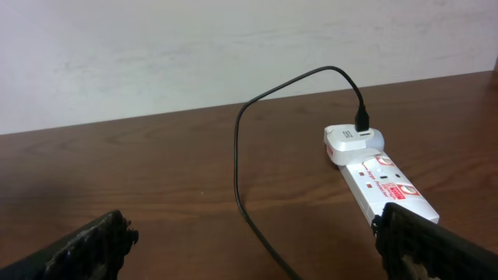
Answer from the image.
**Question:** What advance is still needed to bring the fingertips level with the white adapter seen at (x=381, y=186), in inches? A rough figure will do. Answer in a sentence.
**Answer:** The remaining forward travel before the fingers are even with the white adapter seen at (x=381, y=186) is 7 in.

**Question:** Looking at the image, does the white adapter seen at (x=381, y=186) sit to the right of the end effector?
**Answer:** Yes

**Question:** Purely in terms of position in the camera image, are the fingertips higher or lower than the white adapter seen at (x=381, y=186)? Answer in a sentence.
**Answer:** In the camera image, the fingertips appear lower than the white adapter seen at (x=381, y=186).

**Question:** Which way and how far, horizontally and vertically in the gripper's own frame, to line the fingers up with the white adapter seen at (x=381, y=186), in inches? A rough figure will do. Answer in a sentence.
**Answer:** The in-plane displacement from the gripper axis to the white adapter seen at (x=381, y=186) amounts to 6 in to the right and 4 in down.

